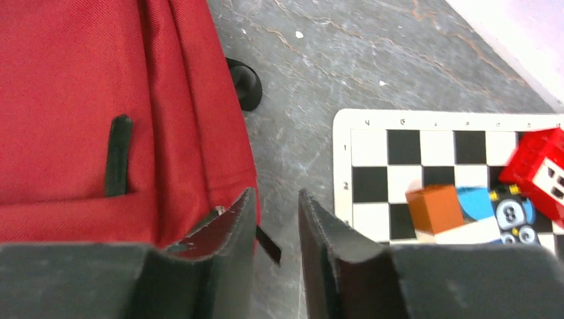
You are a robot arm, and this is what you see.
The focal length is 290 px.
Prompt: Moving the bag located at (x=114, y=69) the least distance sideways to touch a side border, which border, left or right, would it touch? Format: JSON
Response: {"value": "left"}

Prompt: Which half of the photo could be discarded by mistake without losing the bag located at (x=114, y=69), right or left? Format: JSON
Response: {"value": "right"}

